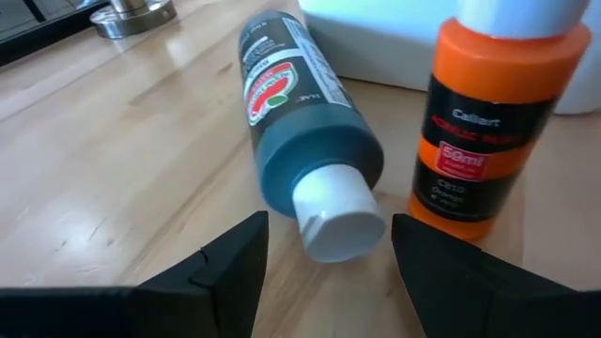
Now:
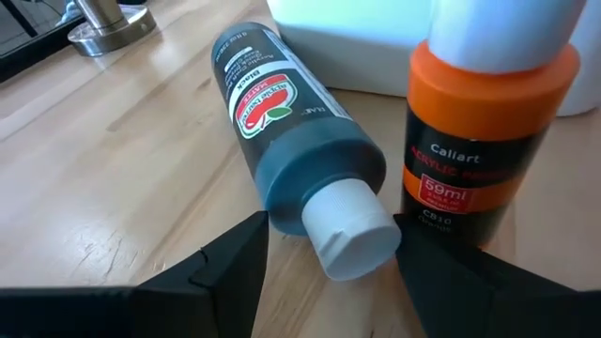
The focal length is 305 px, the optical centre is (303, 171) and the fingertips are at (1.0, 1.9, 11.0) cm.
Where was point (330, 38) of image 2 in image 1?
[351, 30]
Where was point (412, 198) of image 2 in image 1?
[428, 170]
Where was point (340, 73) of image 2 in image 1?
[357, 64]
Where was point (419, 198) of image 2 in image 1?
[435, 168]
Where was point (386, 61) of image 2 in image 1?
[399, 56]
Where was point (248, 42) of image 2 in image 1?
[265, 32]
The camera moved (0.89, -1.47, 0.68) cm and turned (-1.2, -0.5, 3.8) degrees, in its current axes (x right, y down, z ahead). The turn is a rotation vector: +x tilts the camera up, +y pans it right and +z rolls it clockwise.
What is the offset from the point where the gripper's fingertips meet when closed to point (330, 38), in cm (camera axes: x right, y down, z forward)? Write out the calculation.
In image 1: (351, 30)
Lens distortion: small
With the camera's turn undone = (351, 30) rotated by (1.2, 0.5, -3.8) degrees = (344, 19)
Parallax in y = 19 - 38 = -19 px
Pixels from centre = 19 - 171 = -152 px
Depth = (focal length * move down - pixels from centre * move ahead) / parallax = (305 * (-1.47) - (-152) * 0.68) / (-19) = (-448.35 - (-103.36)) / (-19) = -344.99 / (-19) = 18.2 cm
Right of the camera = (x - centre x) * depth / focal length = (330 - 303) * 18.2 / 305 = 1.6 cm
Down from the camera = (y - centre y) * depth / focal length = (38 - 171) * 18.2 / 305 = -7.9 cm
From the fingertips = (right, down, depth) - fingertips = (1.6, -7.9, 18.2) - (1.0, 1.9, 11.0) = (0.6, -9.8, 7.2) cm
Between the fingers? no
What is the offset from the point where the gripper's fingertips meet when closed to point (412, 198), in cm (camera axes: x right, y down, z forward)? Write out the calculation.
In image 1: (428, 170)
Lens distortion: small
With the camera's turn undone = (428, 170) rotated by (1.2, 0.5, -3.8) degrees = (431, 155)
Parallax in y = 155 - 198 = -43 px
Pixels from centre = 155 - 171 = -16 px
Depth = (focal length * move down - pixels from centre * move ahead) / parallax = (305 * (-1.47) - (-16) * 0.68) / (-43) = (-448.35 - (-10.88)) / (-43) = -437.47 / (-43) = 10.2 cm
Right of the camera = (x - centre x) * depth / focal length = (412 - 303) * 10.2 / 305 = 3.6 cm
Down from the camera = (y - centre y) * depth / focal length = (198 - 171) * 10.2 / 305 = 0.9 cm
From the fingertips = (right, down, depth) - fingertips = (3.6, 0.9, 10.2) - (1.0, 1.9, 11.0) = (2.6, -1.0, -0.8) cm
Between the fingers? maybe
